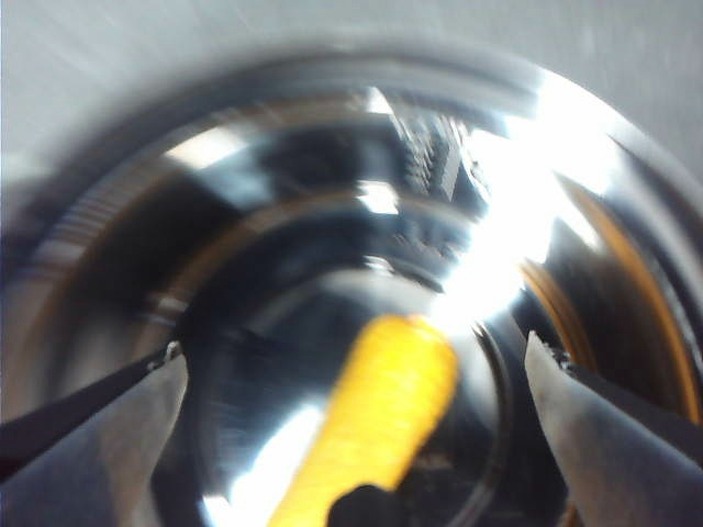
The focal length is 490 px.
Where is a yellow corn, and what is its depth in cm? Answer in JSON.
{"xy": [379, 429], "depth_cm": 17.2}
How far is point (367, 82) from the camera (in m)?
0.168
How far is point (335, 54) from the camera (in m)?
0.168
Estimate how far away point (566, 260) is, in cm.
18.1
